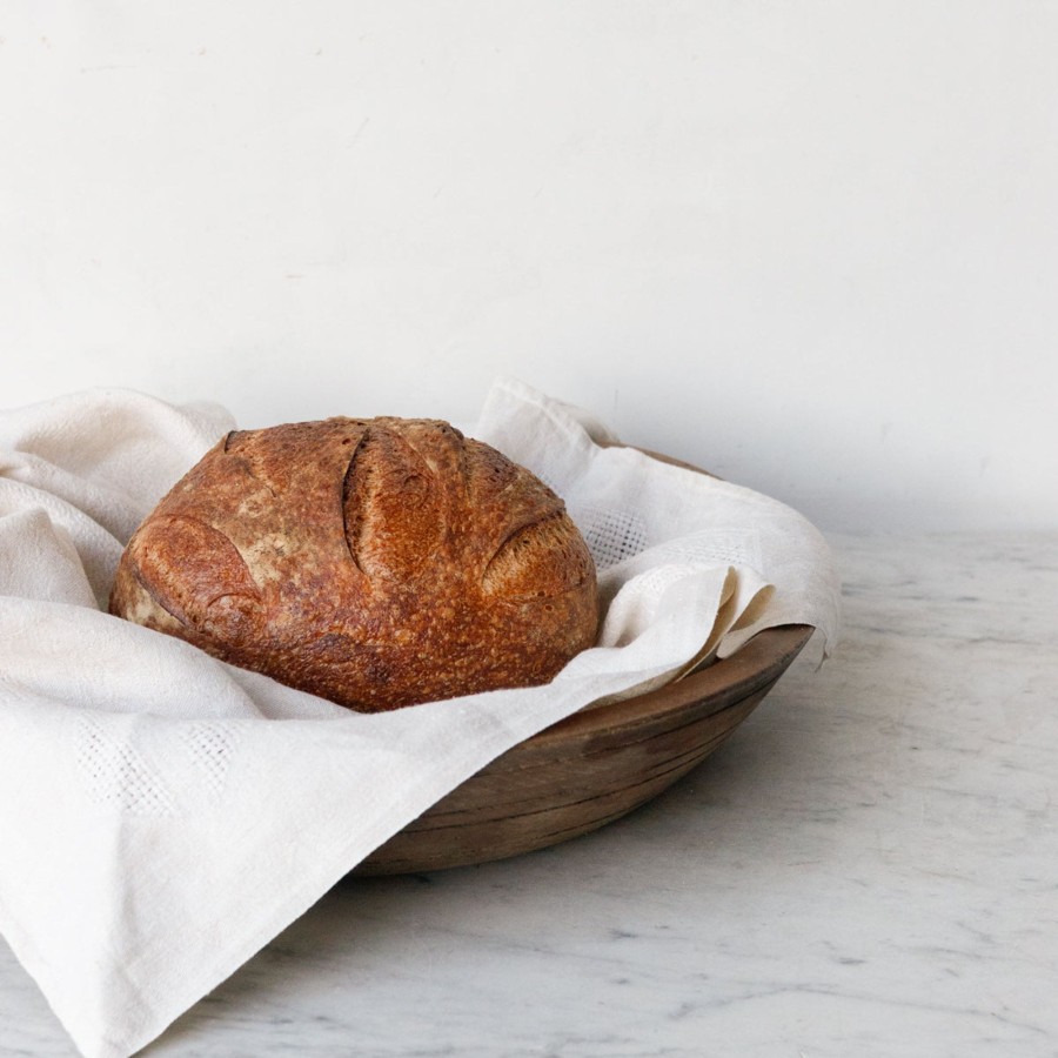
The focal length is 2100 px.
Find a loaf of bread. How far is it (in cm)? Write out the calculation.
Position in the image: (365, 563)
Endpoints: (132, 542), (594, 584)
Apparent span = √((594 − 132)² + (584 − 542)²) = 464 px
Physical span ≈ 22.7 cm
Distance from the camera = focal length × physical span ÷ apparent span = 2100 × 22.7 ÷ 464 = 102.7 cm
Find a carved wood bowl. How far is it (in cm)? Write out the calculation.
Position in the image: (590, 763)
Endpoints: (354, 872), (809, 636)
Apparent span = √((809 − 354)² + (872 − 636)²) = 513 px
Physical span ≈ 22.6 cm
Distance from the camera = focal length × physical span ÷ apparent span = 2100 × 22.6 ÷ 513 = 92.5 cm
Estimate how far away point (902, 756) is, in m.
1.11
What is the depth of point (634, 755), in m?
0.93
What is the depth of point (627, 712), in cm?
91.6
